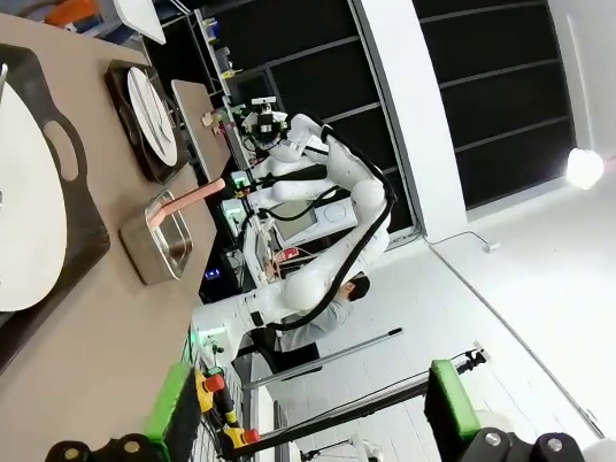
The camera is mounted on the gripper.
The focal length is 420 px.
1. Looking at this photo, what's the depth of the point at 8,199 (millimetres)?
About 332 mm
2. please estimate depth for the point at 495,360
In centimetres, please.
About 304.1 cm
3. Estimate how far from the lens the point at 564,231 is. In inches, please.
About 168.8 in
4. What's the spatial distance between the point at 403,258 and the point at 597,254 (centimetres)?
About 241.0 cm
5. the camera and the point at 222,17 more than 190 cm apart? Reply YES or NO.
YES
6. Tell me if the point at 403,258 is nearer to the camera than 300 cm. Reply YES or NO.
NO
